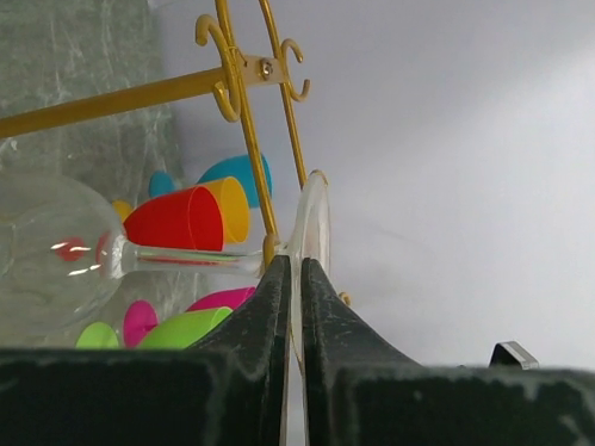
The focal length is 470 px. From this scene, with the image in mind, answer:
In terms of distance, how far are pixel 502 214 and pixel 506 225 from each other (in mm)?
21

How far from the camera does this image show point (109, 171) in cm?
61.2

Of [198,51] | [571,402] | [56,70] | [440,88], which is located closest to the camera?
[571,402]

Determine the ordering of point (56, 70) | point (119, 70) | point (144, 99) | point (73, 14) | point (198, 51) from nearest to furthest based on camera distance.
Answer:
point (144, 99)
point (56, 70)
point (73, 14)
point (119, 70)
point (198, 51)

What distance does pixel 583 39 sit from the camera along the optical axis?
2.200 ft

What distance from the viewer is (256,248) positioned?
85.2 cm

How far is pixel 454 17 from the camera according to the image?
0.702 m

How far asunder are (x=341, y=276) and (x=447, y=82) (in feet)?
1.206

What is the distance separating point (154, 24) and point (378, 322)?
0.642m

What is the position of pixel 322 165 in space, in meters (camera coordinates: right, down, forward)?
(0.043, -0.099, 0.795)

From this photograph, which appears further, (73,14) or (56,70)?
(73,14)

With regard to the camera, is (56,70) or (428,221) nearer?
(56,70)

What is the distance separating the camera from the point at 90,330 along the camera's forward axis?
535mm

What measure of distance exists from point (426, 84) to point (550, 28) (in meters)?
0.194

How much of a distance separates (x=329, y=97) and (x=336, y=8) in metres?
0.140

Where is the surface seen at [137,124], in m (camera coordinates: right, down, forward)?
(-0.237, -0.146, 0.686)

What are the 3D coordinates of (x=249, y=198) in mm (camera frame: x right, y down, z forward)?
(-68, -35, 664)

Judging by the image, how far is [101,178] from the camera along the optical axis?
1.950 feet

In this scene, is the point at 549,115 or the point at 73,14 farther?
the point at 549,115

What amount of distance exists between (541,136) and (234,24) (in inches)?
21.02

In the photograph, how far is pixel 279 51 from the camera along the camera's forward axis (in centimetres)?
23.7

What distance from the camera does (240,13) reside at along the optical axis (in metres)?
0.777

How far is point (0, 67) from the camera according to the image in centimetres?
46.5
